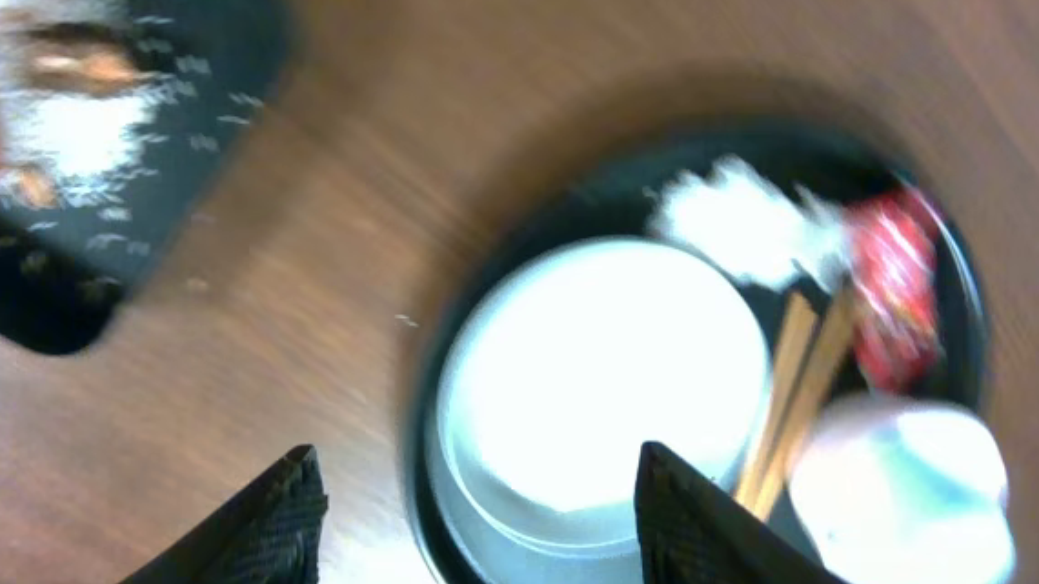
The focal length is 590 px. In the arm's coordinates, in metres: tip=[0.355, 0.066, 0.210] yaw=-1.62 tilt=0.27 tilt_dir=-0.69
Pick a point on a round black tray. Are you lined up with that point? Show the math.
Round black tray: at (806, 155)
Spot straight below the gripper: (413, 230)
Offset right in the image: about 0.213 m
Offset up in the image: about 0.039 m
Image right, in the arm's axes = (cos(yaw), sin(yaw)) = (cos(-1.62), sin(-1.62)) = (-0.049, -0.999)
Image up, in the arm's axes = (-sin(yaw), cos(yaw)) = (0.999, -0.049)
Move = offset right * image right + offset up * image up = 0.213 * (-0.049, -0.999) + 0.039 * (0.999, -0.049) = (0.029, -0.215) m
Target = tip + move = (0.355, 0.066) + (0.029, -0.215) = (0.384, -0.149) m
Distance to move = sqrt(0.029^2 + (-0.215)^2) = 0.217 m
Lined up (within 0.02 m)? 0.217 >= 0.02, so no
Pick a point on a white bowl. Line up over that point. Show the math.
White bowl: at (610, 357)
Spot straight below the gripper: (413, 230)
Offset right in the image: about 0.109 m
Offset up in the image: about -0.075 m
Image right, in the arm's axes = (cos(yaw), sin(yaw)) = (cos(-1.62), sin(-1.62)) = (-0.049, -0.999)
Image up, in the arm's axes = (-sin(yaw), cos(yaw)) = (0.999, -0.049)
Move = offset right * image right + offset up * image up = 0.109 * (-0.049, -0.999) + (-0.075) * (0.999, -0.049) = (-0.080, -0.105) m
Target = tip + move = (0.355, 0.066) + (-0.080, -0.105) = (0.275, -0.039) m
Distance to move = sqrt((-0.080)^2 + (-0.105)^2) = 0.132 m
Lined up to begin with (within 0.02 m)? 0.132 >= 0.02, so no
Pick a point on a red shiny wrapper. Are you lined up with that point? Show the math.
Red shiny wrapper: at (892, 224)
Spot straight below the gripper: (413, 230)
Offset right in the image: about 0.256 m
Offset up in the image: about 0.004 m
Image right, in the arm's axes = (cos(yaw), sin(yaw)) = (cos(-1.62), sin(-1.62)) = (-0.049, -0.999)
Image up, in the arm's axes = (-sin(yaw), cos(yaw)) = (0.999, -0.049)
Move = offset right * image right + offset up * image up = 0.256 * (-0.049, -0.999) + 0.004 * (0.999, -0.049) = (-0.009, -0.256) m
Target = tip + move = (0.355, 0.066) + (-0.009, -0.256) = (0.346, -0.190) m
Distance to move = sqrt((-0.009)^2 + (-0.256)^2) = 0.256 m
Lined up (within 0.02 m)? 0.256 >= 0.02, so no
